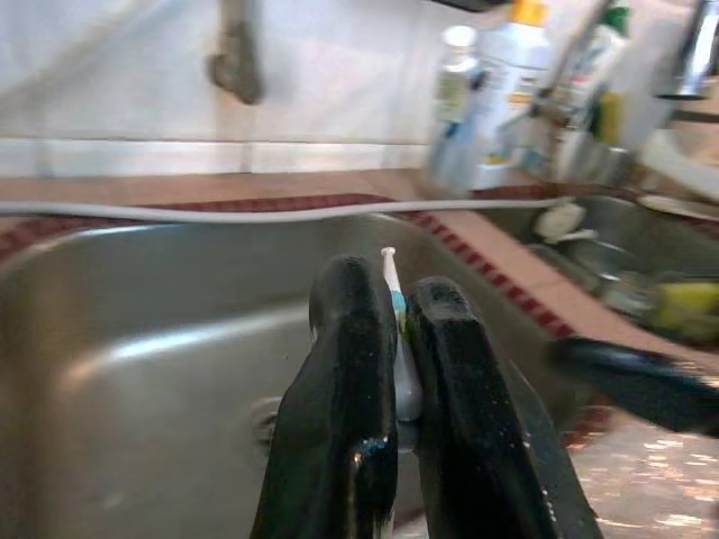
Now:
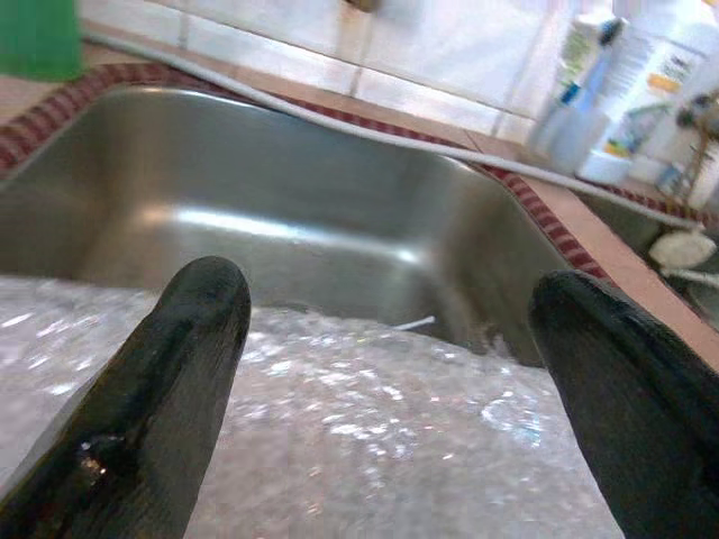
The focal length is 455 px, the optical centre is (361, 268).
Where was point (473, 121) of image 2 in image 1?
[365, 161]
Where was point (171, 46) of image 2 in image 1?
[31, 181]
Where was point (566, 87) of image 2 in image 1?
[446, 123]
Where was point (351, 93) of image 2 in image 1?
[246, 169]
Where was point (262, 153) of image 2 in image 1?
[180, 267]
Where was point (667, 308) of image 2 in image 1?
[590, 316]
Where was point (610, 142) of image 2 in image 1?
[490, 155]
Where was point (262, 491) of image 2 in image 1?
out of view
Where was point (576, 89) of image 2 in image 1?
[456, 125]
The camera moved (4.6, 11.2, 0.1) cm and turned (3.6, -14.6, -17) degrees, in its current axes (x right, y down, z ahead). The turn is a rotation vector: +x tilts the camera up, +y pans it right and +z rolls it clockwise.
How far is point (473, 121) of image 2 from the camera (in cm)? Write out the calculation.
Same point in image 1: (365, 161)
Lens distortion: small
Corrected for the turn = (365, 161) rotated by (-3.6, 14.6, 17) degrees = (510, 210)
Disparity in y = 210 - 121 = 89 px
Pixels from centre = 210 - 268 = -58 px
Depth = (focal length * move down - pixels from centre * move ahead) / disparity = (455 * 11.2 - (-58) * 0.1) / 89 = (5096 - (-5.8)) / 89 = 5101.8 / 89 = 57.3 cm
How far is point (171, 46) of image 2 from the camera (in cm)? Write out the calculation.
Same point in image 1: (31, 181)
Lens distortion: small
Corrected for the turn = (31, 181) rotated by (-3.6, 14.6, 17) degrees = (214, 155)
Disparity in y = 155 - 46 = 109 px
Pixels from centre = 155 - 268 = -113 px
Depth = (focal length * move down - pixels from centre * move ahead) / disparity = (455 * 11.2 - (-113) * 0.1) / 109 = (5096 - (-11.3)) / 109 = 5107.3 / 109 = 46.9 cm
